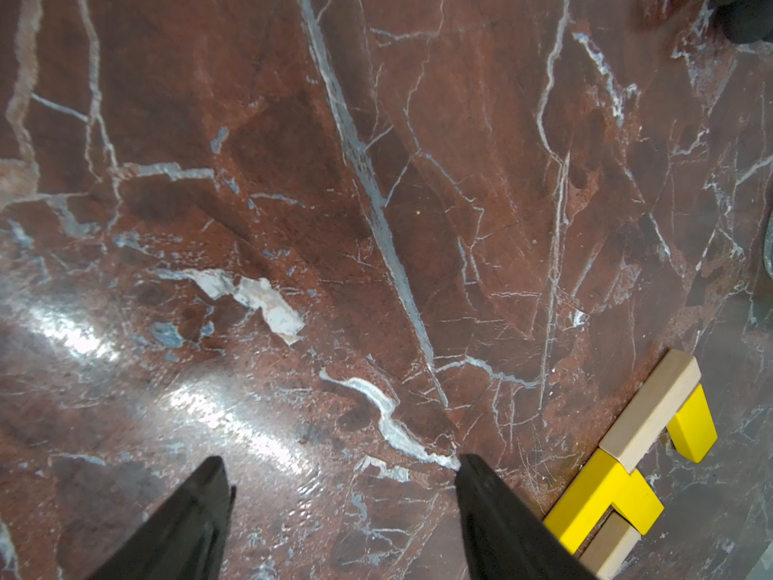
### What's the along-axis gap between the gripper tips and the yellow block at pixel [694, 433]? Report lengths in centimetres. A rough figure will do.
12 cm along the approach axis.

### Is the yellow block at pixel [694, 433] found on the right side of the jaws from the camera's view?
yes

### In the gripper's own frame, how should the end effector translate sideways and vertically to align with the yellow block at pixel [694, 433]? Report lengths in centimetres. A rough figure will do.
Move 29 cm right and 13 cm down.

